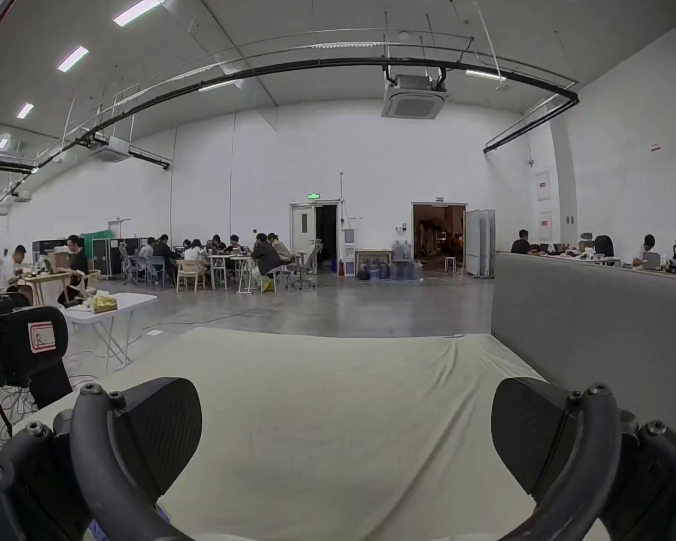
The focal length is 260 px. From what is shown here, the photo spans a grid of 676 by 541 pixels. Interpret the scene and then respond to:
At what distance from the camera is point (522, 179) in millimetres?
6472

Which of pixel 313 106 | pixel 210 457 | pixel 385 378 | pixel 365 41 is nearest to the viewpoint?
pixel 210 457

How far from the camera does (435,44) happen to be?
145.86 inches

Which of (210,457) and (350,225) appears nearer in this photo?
(210,457)

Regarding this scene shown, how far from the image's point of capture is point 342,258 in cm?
732.5

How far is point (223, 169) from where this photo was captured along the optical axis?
7294 mm

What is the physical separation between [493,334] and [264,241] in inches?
184.48

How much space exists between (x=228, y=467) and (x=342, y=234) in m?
6.896

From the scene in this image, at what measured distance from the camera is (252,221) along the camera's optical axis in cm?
745.4

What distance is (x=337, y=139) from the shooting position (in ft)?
22.635

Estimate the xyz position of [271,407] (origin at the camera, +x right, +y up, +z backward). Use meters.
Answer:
(-0.250, -0.512, -0.868)

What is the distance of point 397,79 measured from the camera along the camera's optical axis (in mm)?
3269

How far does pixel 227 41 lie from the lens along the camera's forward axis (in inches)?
143.18

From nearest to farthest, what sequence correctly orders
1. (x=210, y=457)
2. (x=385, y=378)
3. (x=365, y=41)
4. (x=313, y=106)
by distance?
(x=210, y=457) < (x=385, y=378) < (x=365, y=41) < (x=313, y=106)

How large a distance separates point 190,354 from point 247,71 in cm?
405.7

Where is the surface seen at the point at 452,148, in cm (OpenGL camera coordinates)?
(340.4, 360.6, -662.4)

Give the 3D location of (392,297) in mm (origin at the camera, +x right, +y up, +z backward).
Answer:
(1028, -515, -4860)

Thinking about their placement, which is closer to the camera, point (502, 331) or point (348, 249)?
point (502, 331)

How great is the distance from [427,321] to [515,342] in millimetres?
2333

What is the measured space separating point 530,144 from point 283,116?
315.69 inches

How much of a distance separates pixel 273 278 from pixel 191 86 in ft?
13.362

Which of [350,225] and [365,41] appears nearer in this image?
[365,41]

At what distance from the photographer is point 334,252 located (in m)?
7.627
